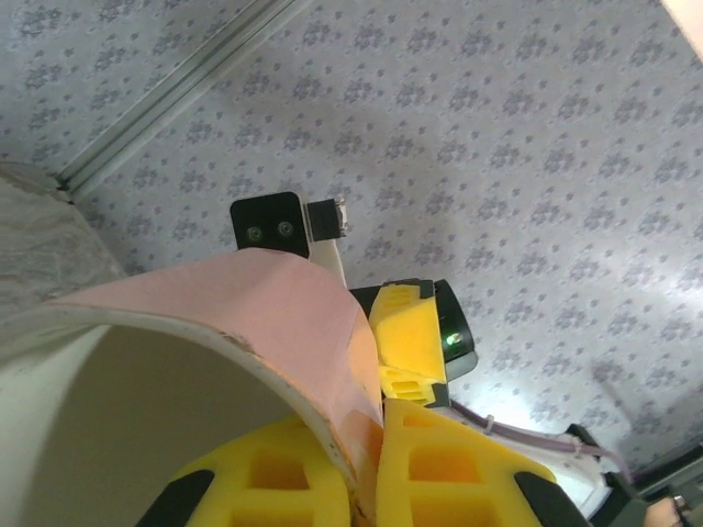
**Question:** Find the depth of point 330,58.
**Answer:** Roughly 715 mm.

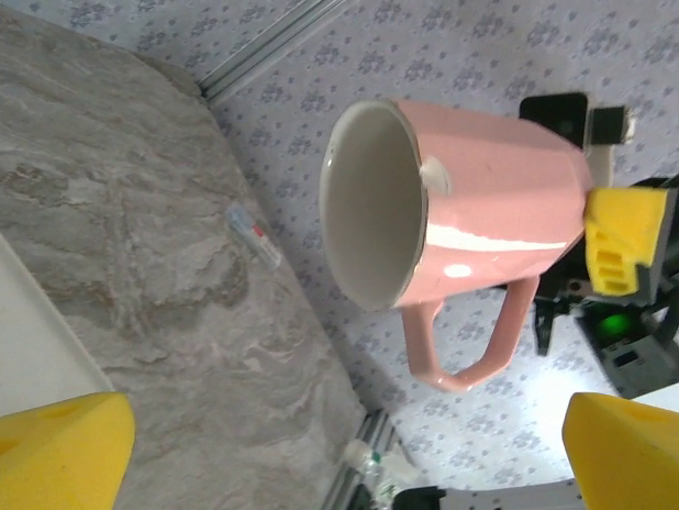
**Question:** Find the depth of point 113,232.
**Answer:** Roughly 474 mm.

